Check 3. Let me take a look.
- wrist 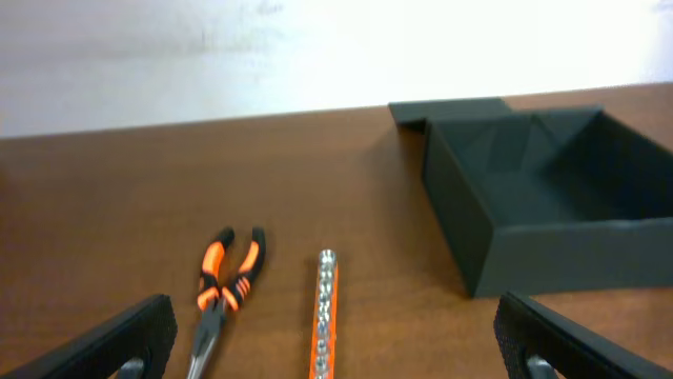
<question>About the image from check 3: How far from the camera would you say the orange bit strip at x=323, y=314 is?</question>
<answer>0.261 m</answer>
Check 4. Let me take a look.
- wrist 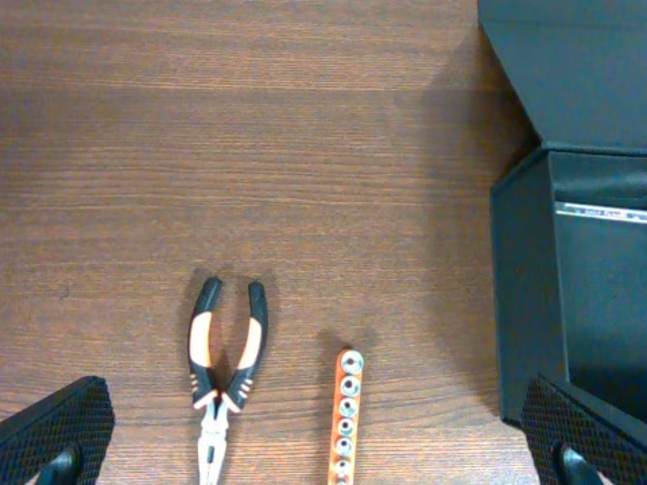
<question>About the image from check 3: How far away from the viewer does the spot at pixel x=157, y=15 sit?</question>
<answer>0.508 m</answer>
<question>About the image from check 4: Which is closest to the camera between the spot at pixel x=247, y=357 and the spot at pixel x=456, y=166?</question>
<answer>the spot at pixel x=247, y=357</answer>
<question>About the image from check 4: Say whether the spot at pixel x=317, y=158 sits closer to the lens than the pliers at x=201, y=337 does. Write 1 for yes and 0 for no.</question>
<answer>0</answer>
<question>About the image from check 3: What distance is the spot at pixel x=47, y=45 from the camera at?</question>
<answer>0.517 m</answer>
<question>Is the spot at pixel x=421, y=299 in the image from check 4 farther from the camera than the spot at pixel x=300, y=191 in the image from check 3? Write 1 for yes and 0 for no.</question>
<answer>0</answer>
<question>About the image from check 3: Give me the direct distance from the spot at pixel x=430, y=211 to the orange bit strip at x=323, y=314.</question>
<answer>0.178 m</answer>
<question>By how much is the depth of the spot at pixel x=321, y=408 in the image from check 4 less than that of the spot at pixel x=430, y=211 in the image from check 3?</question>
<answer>0.060 m</answer>
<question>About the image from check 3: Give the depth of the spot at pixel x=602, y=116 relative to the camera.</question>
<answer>0.375 m</answer>
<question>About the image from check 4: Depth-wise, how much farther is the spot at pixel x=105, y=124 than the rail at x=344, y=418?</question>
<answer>0.061 m</answer>
